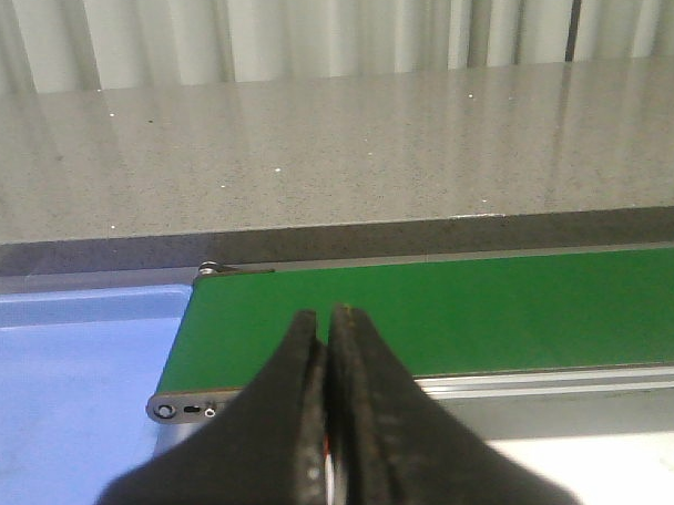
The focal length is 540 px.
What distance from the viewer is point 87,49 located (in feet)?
3.553

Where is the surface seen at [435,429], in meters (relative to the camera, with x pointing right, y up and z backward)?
(0.013, -0.023, -0.071)

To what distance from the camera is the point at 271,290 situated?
1.643 ft

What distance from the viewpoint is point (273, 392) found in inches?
3.14

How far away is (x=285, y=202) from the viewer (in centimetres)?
60.1

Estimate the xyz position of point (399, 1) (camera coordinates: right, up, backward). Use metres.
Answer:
(0.119, 0.478, -1.019)

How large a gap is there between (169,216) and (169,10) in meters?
0.627

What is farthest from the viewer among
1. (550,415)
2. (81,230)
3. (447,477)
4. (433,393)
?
(81,230)

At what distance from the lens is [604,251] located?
0.519m

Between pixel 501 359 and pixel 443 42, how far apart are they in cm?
84.7

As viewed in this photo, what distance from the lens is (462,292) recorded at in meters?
0.479

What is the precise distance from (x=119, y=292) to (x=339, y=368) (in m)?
0.536

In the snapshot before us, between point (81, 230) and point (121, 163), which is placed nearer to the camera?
point (81, 230)

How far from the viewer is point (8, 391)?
0.506 meters

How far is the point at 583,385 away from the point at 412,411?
0.376m

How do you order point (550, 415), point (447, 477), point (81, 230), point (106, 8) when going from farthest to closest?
point (106, 8) → point (81, 230) → point (550, 415) → point (447, 477)

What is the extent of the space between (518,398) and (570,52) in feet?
3.037

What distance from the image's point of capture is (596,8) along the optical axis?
1.051m

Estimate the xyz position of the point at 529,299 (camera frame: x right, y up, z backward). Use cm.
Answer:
(16.3, -4.0, -46.6)

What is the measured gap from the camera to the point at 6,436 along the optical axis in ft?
1.510

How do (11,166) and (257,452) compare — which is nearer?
(257,452)

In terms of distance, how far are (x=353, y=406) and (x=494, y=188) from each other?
0.553 metres

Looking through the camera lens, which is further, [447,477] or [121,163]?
[121,163]
